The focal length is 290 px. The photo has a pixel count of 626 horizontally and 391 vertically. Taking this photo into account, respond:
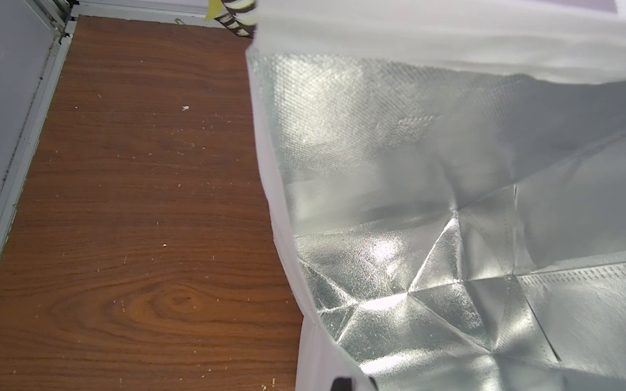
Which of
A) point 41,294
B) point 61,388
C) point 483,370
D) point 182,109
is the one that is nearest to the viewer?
point 483,370

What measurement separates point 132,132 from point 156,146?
36mm

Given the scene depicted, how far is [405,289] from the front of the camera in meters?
0.308

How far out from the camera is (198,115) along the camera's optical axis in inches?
16.85

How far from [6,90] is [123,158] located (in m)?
0.174

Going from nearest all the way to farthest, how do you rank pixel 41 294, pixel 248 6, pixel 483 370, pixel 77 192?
1. pixel 248 6
2. pixel 483 370
3. pixel 41 294
4. pixel 77 192

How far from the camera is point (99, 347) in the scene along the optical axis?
321 millimetres

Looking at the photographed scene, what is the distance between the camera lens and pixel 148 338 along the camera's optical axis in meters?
0.323

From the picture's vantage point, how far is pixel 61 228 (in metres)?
0.370

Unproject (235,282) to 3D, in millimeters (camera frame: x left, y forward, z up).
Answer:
(84, 343, -94)

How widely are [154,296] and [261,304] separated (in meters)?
0.113

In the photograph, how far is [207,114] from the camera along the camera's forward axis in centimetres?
42.9

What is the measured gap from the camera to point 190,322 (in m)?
0.328

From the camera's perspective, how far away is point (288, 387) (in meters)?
0.301

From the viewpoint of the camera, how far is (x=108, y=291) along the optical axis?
0.342 m

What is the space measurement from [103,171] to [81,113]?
0.087m

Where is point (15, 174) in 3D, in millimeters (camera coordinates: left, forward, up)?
(339, 398, 21)

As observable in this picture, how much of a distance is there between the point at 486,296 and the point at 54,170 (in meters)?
0.518

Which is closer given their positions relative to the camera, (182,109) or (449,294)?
(449,294)

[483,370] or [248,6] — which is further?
[483,370]

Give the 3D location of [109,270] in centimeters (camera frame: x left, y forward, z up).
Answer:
(21.7, 35.1, -7.8)

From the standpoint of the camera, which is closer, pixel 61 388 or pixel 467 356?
pixel 467 356

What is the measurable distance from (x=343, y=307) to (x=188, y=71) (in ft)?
1.230
